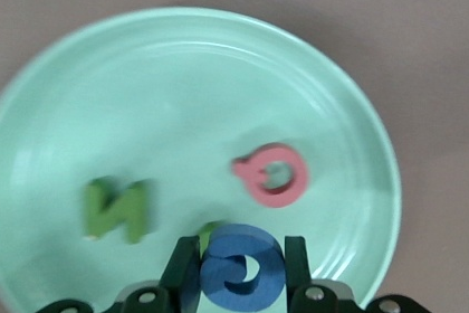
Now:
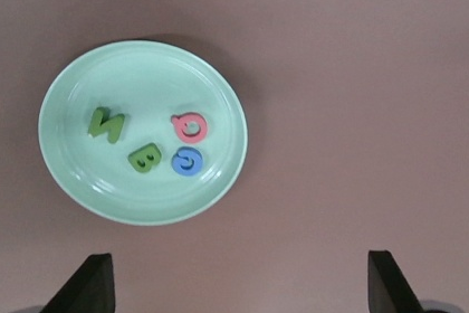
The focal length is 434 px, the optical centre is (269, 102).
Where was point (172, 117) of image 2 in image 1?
[234, 164]
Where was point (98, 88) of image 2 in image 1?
[82, 144]
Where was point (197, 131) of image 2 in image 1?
[288, 179]
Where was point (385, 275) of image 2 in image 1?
on the gripper
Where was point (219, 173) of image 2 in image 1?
[352, 254]
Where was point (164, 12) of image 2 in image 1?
out of view
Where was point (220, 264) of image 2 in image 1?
out of view
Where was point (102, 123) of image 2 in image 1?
[106, 209]
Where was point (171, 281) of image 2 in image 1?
out of view
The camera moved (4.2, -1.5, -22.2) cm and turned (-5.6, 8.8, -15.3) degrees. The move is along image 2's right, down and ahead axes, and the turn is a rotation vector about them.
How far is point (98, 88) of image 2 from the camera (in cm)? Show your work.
In image 1: (82, 144)
Lens distortion: small
Without the rotation = (82, 144) rotated by (5.6, -8.8, 15.3) degrees = (-2, 39)
Shift in x = -2 - 98 = -100 px
Pixels from centre = -2 - 269 = -271 px
Depth = (focal length · move right - pixels from centre · move ahead) / shift = (434 · 4.2 - (-271) · (-22.2)) / (-100) = (1822.8 - 6016.2) / (-100) = -4193.4 / (-100) = 41.9 cm
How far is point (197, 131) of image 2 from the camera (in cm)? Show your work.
In image 1: (288, 179)
Lens distortion: small
Without the rotation = (288, 179) rotated by (5.6, -8.8, 15.3) degrees = (207, 130)
Shift in x = 207 - 197 = 10 px
Pixels from centre = 207 - 269 = -62 px
Depth = (focal length · move right - pixels from centre · move ahead) / shift = (434 · 4.2 - (-62) · (-22.2)) / 10 = (1822.8 - 1376.4) / 10 = 446.4 / 10 = 44.6 cm
